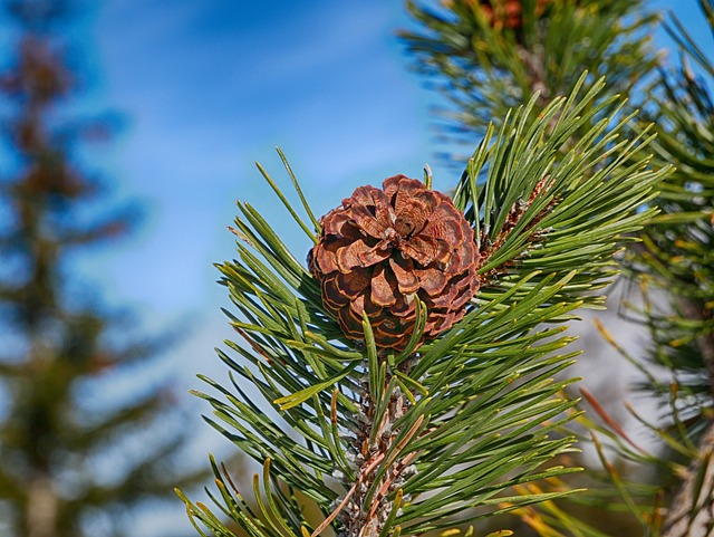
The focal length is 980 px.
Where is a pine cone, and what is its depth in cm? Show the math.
Location: (395, 260)
Opposite edges: (312, 274), (475, 249)
Size in the image = √((475 − 312)² + (274 − 249)²) = 165 px
Real size ≈ 4.2 cm
Distance = focal length × real size / size in the image = 980 × 4.2 / 165 = 24.9 cm
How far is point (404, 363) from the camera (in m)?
0.258
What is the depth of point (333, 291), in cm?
25.0
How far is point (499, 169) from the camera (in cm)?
27.2
